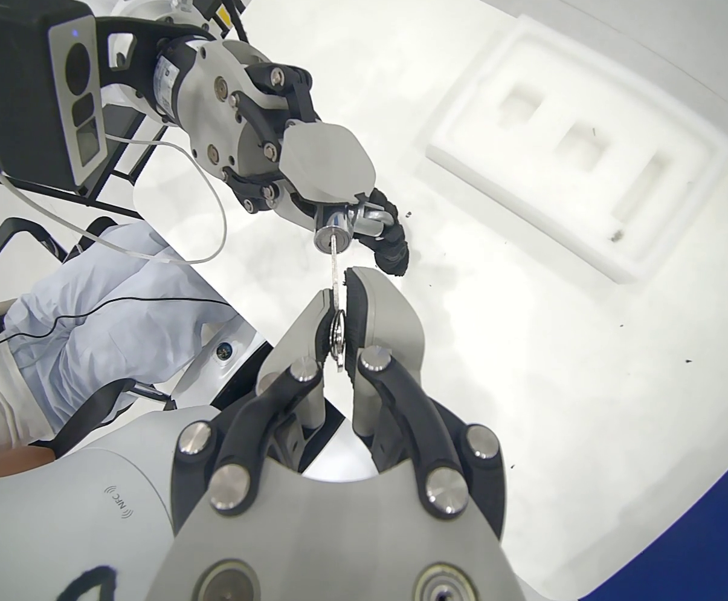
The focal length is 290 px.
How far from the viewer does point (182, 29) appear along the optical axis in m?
0.156

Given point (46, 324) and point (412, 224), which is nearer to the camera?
point (412, 224)

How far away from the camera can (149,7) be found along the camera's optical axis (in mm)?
153

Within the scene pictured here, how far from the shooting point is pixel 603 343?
37.3cm

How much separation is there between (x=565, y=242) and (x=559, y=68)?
21.8 centimetres

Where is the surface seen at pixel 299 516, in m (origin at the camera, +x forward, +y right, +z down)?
(0.056, -0.013, 0.042)

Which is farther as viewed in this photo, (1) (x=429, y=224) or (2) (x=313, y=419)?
(1) (x=429, y=224)

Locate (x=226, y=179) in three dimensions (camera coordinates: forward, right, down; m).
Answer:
(0.177, -0.089, -0.077)

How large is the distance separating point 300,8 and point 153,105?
44.8 cm

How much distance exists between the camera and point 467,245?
0.405 metres

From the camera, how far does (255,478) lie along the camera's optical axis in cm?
6.0

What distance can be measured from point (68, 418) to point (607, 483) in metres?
1.003

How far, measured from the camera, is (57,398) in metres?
0.569

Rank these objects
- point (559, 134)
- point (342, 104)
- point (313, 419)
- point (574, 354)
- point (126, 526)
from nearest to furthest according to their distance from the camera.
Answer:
1. point (313, 419)
2. point (126, 526)
3. point (559, 134)
4. point (574, 354)
5. point (342, 104)

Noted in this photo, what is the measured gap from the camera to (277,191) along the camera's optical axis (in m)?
0.170

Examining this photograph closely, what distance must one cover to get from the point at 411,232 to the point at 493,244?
0.113m

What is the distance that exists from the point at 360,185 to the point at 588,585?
596mm

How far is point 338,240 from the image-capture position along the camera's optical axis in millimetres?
151

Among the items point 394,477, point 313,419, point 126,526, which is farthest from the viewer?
point 126,526

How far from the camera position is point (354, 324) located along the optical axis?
0.104 meters

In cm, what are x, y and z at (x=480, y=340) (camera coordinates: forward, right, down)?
(40.4, 15.8, 5.6)

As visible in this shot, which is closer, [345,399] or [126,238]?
[345,399]

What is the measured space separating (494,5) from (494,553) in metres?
1.439
